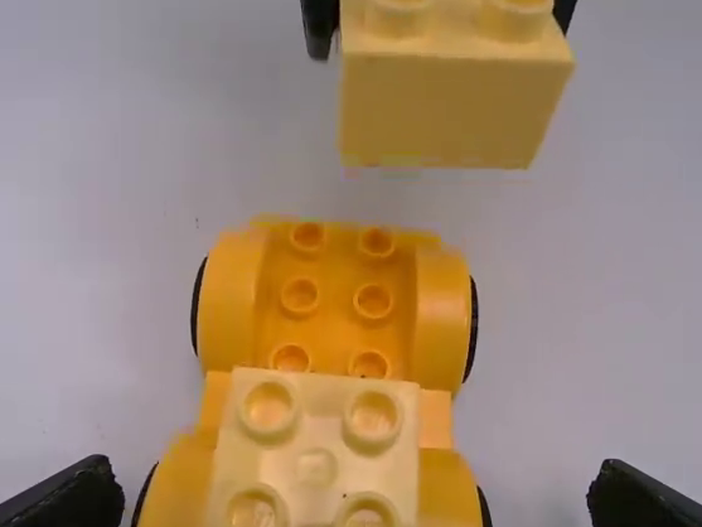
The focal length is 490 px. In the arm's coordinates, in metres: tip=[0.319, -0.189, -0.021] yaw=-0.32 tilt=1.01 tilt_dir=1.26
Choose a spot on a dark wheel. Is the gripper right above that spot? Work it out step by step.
Dark wheel: at (143, 494)
Spot straight below the gripper: (353, 486)
Offset right in the picture: about -0.036 m
Offset up in the picture: about -0.003 m
Picture right, in the arm's axes = (cos(yaw), sin(yaw)) = (cos(-0.32), sin(-0.32)) = (0.949, -0.315)
Picture up, in the arm's axes = (-sin(yaw), cos(yaw)) = (0.315, 0.949)
Move = offset right * picture right + offset up * picture up = -0.036 * (0.949, -0.315) + (-0.003) * (0.315, 0.949) = (-0.035, 0.008) m
New position = tip + move = (0.319, -0.189) + (-0.035, 0.008) = (0.284, -0.181) m
Length of the move = sqrt((-0.035)^2 + 0.008^2) = 0.036 m
Lined up (within 0.02 m)? 0.036 >= 0.02, so no
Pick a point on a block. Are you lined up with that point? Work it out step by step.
Block: at (310, 522)
Spot straight below the gripper: (353, 486)
Offset right in the picture: about -0.005 m
Offset up in the picture: about -0.009 m
Picture right, in the arm's axes = (cos(yaw), sin(yaw)) = (cos(-0.32), sin(-0.32)) = (0.949, -0.315)
Picture up, in the arm's axes = (-sin(yaw), cos(yaw)) = (0.315, 0.949)
Move = offset right * picture right + offset up * picture up = -0.005 * (0.949, -0.315) + (-0.009) * (0.315, 0.949) = (-0.008, -0.007) m
New position = tip + move = (0.319, -0.189) + (-0.008, -0.007) = (0.311, -0.196) m
Length of the move = sqrt((-0.008)^2 + (-0.007)^2) = 0.011 m
Lined up (within 0.02 m)? 0.011 < 0.02, so yes
